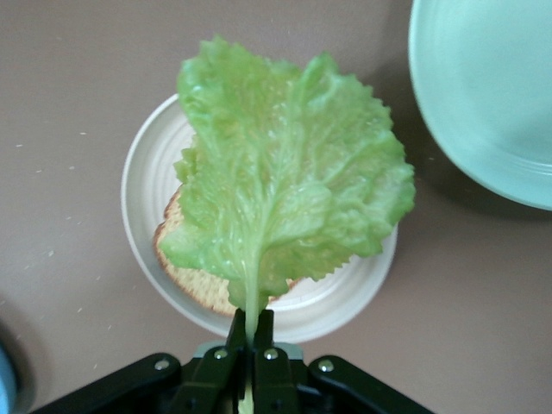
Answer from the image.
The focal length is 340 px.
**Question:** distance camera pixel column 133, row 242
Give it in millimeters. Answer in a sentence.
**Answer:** Pixel column 133, row 242 lies at roughly 260mm from the camera.

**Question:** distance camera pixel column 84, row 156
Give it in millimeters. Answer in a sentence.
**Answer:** Pixel column 84, row 156 lies at roughly 279mm from the camera.

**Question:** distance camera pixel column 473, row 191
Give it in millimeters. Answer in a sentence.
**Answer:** Pixel column 473, row 191 lies at roughly 218mm from the camera.

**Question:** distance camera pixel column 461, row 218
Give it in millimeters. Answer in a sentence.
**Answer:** Pixel column 461, row 218 lies at roughly 225mm from the camera.

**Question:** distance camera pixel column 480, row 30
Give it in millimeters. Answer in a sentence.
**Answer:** Pixel column 480, row 30 lies at roughly 185mm from the camera.

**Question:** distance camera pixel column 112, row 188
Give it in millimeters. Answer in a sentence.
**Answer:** Pixel column 112, row 188 lies at roughly 283mm from the camera.

